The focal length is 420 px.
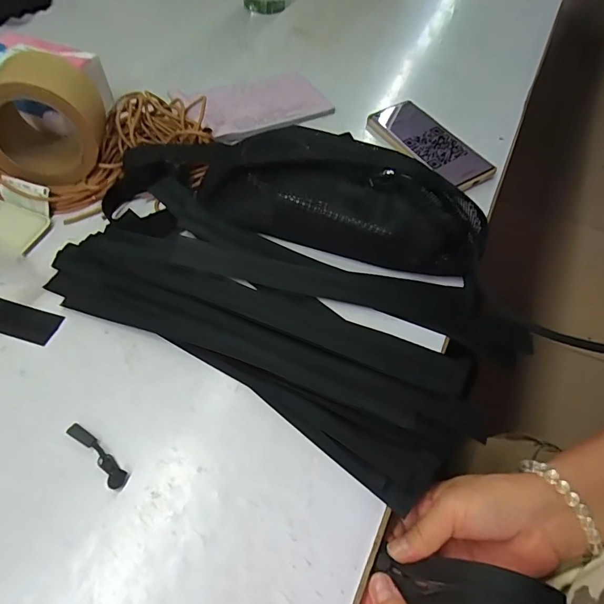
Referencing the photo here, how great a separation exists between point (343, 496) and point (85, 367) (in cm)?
23.2

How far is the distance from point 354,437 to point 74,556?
0.677 ft

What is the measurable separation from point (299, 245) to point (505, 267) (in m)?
1.785

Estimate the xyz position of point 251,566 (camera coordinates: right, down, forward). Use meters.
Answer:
(-0.034, 0.177, 0.282)

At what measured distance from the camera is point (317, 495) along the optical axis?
1.016 ft

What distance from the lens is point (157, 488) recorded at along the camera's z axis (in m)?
0.304

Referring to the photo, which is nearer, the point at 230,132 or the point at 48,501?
the point at 48,501

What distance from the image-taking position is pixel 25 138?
45.1cm

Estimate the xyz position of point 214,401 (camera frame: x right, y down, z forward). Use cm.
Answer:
(-7.1, 8.1, 34.2)

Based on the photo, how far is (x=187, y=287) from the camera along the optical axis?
384mm

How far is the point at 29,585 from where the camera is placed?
270mm

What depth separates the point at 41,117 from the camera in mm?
477

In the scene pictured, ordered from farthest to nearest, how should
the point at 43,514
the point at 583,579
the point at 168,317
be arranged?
the point at 168,317, the point at 43,514, the point at 583,579

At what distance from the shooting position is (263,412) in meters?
0.339

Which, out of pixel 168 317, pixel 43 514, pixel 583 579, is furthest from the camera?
pixel 168 317

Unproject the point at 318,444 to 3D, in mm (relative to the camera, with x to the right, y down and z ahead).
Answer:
(13, 111, 326)

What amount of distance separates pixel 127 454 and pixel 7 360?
13.7 cm

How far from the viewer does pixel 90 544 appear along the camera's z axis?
0.932ft

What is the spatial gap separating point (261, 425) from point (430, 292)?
8.09 inches

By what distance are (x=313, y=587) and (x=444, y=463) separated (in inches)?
5.04

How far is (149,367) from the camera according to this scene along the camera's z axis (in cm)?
35.4

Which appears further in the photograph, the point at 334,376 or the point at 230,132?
the point at 230,132

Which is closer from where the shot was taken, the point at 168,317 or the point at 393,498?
the point at 393,498
